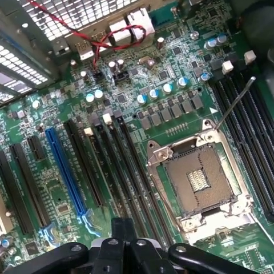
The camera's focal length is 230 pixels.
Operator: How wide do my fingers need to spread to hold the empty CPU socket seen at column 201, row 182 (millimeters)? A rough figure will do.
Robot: 49 millimetres.
